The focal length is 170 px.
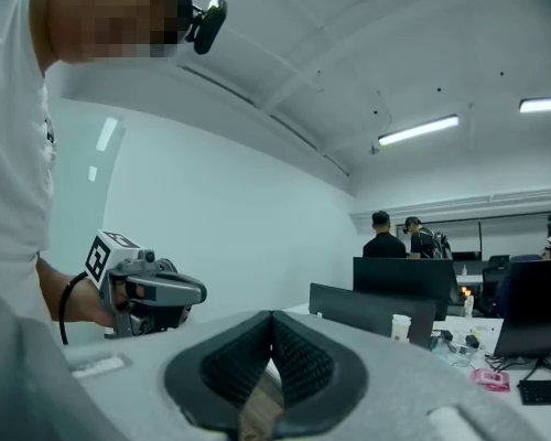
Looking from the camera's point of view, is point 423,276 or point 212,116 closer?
point 423,276

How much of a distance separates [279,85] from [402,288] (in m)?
2.853

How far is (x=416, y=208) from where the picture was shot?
268.6 cm

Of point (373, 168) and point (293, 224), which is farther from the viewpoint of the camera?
point (373, 168)

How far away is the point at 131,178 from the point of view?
1.244 meters

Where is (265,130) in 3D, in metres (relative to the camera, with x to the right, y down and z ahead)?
(-0.172, -1.502, 2.590)

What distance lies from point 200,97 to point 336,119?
7.617 feet

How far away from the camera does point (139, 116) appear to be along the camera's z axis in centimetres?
128.7

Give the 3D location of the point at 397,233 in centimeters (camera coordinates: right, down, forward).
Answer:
(286.5, 28.0, 340.3)

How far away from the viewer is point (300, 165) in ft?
9.898

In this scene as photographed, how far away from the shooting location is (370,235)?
3705mm

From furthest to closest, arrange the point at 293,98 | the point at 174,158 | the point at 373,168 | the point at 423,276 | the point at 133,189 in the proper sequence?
the point at 373,168
the point at 293,98
the point at 174,158
the point at 133,189
the point at 423,276

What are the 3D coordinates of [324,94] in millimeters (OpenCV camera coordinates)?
(768, -1984, 2210)

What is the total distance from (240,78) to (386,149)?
129.01 inches

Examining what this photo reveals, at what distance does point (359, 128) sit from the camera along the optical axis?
9.263 feet

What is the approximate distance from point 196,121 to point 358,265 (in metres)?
2.394

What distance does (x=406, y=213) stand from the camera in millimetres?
3014

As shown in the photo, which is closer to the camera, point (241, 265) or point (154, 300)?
point (154, 300)

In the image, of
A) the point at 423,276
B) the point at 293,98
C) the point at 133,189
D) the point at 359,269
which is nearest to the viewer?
the point at 423,276

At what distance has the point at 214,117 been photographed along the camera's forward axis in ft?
6.650

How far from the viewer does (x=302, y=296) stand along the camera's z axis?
244.2cm

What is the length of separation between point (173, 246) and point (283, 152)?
89.29 inches

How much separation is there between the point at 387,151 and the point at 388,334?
12.801ft
